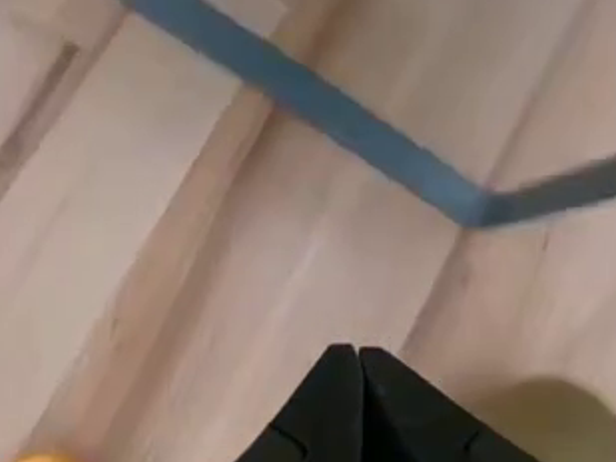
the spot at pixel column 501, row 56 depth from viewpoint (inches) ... 9.5
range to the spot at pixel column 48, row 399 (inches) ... 7.6
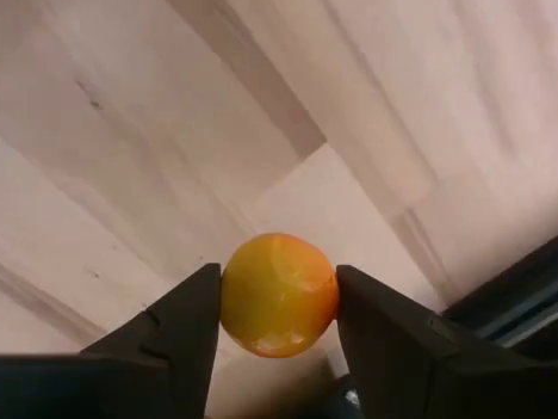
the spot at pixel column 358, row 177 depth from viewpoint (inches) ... 6.6
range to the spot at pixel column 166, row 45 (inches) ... 5.2
